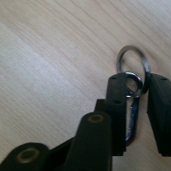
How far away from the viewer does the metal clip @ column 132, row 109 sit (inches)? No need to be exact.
4 in
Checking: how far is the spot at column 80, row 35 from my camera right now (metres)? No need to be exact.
0.13 m
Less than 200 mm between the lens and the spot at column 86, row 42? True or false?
true
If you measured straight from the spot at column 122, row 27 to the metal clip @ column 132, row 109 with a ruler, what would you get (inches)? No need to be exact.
2 in
